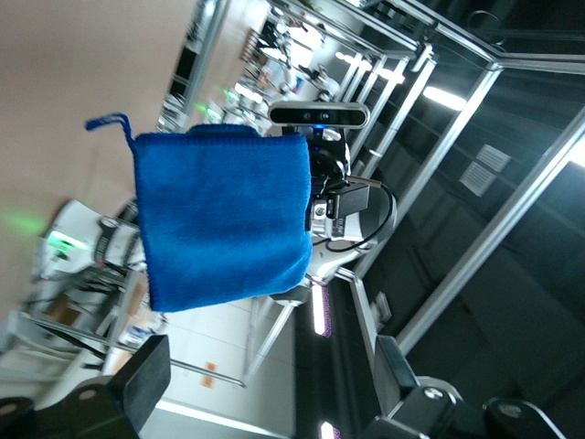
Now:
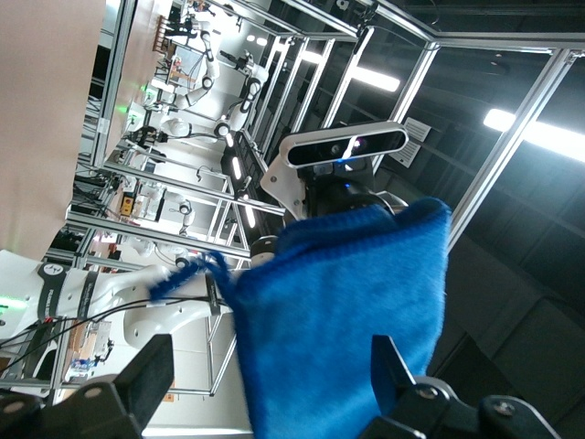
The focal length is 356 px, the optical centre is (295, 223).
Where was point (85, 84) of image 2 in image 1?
[165, 79]
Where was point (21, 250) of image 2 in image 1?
[92, 206]
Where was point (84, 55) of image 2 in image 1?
[167, 53]
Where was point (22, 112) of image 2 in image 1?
[106, 93]
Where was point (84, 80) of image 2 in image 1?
[164, 75]
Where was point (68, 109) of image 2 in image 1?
[147, 97]
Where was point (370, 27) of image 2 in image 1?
[428, 45]
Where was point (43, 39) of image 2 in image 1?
[132, 38]
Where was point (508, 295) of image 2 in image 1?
[567, 346]
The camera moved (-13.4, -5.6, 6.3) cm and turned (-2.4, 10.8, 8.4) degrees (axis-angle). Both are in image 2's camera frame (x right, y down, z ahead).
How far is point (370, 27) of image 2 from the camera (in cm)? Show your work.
In image 1: (428, 45)
Lens distortion: small
Without the rotation = (428, 45) rotated by (2.4, -10.8, -8.4) degrees = (331, 22)
Shift in x = 331 − 370 = -39 px
Pixels from centre = 331 − 295 = 36 px
Depth = (focal length × move right − pixels from centre × move ahead) ÷ shift = (356 × (-13.4) − 36 × 6.3) ÷ (-39) = (-4770.4 − 226.8) ÷ (-39) = -4997.2 ÷ (-39) = 128.1 cm
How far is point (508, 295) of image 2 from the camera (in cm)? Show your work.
In image 1: (567, 346)
Lens distortion: small
Without the rotation = (567, 346) rotated by (2.4, -10.8, -8.4) degrees = (483, 285)
Shift in x = 483 − 508 = -25 px
Pixels from centre = 483 − 295 = 188 px
Depth = (focal length × move right − pixels from centre × move ahead) ÷ shift = (356 × (-13.4) − 188 × 6.3) ÷ (-25) = (-4770.4 − 1184.4) ÷ (-25) = -5954.8 ÷ (-25) = 238.2 cm
